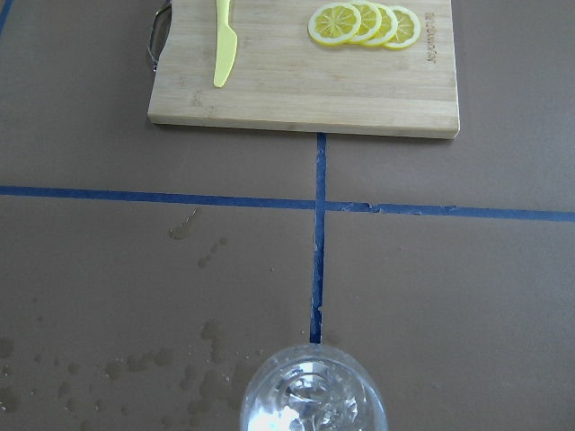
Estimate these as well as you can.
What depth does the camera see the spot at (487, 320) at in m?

About 0.385m.

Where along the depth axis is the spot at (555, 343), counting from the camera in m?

About 0.376m.

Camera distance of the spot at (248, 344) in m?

About 0.381m.

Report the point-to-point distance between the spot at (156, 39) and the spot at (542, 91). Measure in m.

About 0.446m.

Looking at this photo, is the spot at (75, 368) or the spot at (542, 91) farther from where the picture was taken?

The spot at (542, 91).

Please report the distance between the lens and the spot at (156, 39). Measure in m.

About 0.493m.

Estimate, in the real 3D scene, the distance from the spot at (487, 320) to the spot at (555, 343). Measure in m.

About 0.063m.

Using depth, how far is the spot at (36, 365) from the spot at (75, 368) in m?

About 0.037m.

